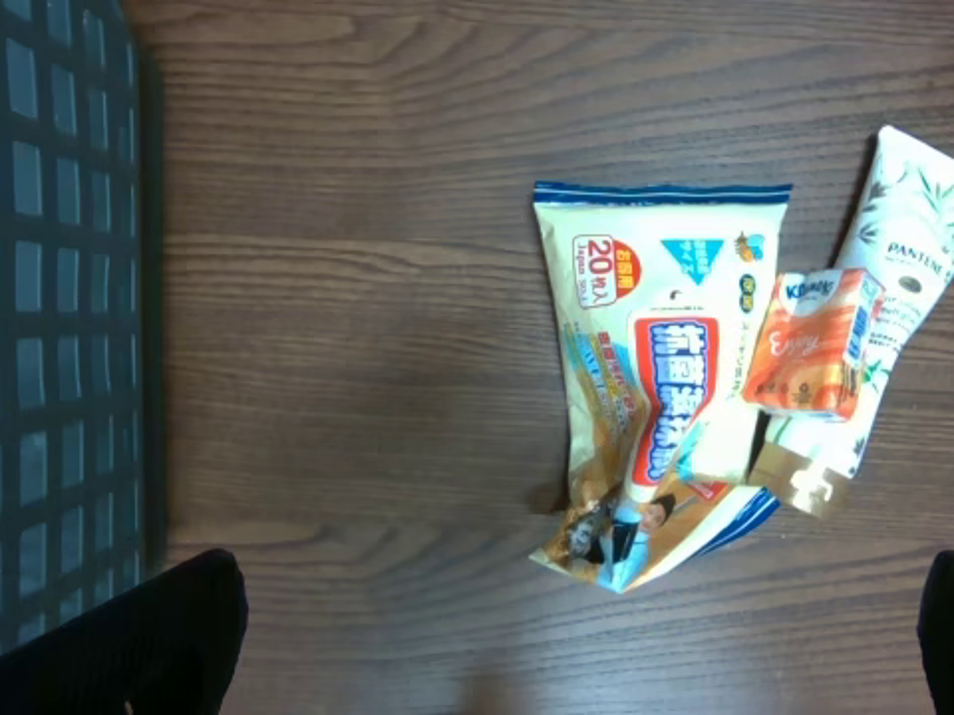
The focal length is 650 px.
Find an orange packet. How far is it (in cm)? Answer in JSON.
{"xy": [803, 378], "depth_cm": 32.8}
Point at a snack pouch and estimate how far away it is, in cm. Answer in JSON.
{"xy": [658, 249], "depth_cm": 32.8}
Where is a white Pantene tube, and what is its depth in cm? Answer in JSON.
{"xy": [929, 199], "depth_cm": 34.2}
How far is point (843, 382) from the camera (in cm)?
31.6
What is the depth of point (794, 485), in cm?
33.3
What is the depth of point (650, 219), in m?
0.331
